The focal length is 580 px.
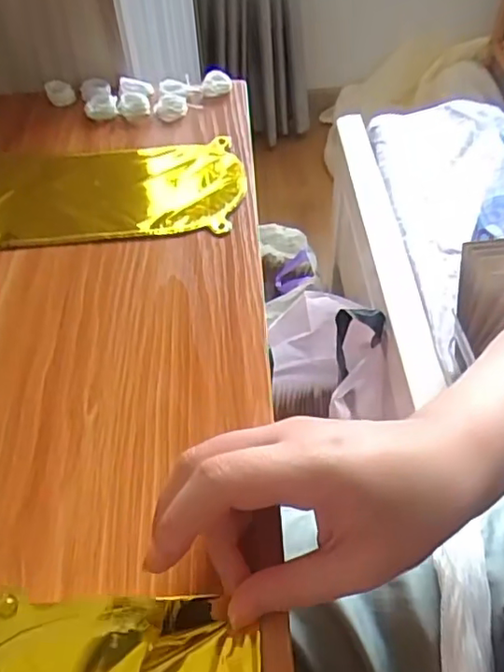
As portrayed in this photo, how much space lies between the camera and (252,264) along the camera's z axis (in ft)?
1.306

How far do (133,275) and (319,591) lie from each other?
9.64 inches

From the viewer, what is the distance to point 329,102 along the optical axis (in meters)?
2.009

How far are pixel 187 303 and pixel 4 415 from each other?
13.0 cm

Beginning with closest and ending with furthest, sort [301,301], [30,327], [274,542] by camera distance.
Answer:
[274,542]
[30,327]
[301,301]

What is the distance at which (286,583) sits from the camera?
0.229 metres

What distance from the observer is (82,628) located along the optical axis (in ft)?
0.703

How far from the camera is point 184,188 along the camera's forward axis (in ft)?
1.537

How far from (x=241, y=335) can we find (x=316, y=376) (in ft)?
2.475

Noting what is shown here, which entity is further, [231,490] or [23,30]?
[23,30]

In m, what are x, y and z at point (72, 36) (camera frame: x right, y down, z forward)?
(-0.166, -0.273, 0.561)

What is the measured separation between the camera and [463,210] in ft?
3.138

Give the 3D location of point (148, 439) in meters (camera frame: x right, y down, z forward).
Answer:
(-0.055, 0.055, 0.306)

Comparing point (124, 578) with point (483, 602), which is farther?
point (483, 602)

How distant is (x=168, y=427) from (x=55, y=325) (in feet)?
0.380

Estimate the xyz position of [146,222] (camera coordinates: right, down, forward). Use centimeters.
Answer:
(-7.7, -8.1, 43.2)

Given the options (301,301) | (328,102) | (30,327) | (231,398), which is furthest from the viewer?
(328,102)

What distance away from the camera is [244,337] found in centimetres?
35.1

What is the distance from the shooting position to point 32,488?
0.940 feet

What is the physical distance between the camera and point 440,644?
0.401m

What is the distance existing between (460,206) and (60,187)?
69.9 cm

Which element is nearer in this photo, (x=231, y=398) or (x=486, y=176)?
(x=231, y=398)

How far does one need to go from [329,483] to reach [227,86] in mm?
444
